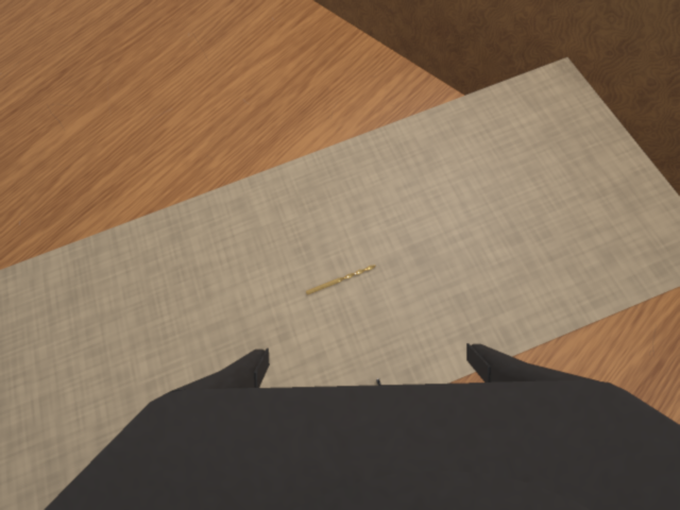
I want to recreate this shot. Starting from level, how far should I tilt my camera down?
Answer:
~69 deg
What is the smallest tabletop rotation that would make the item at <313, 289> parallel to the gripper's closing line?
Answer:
~20 deg
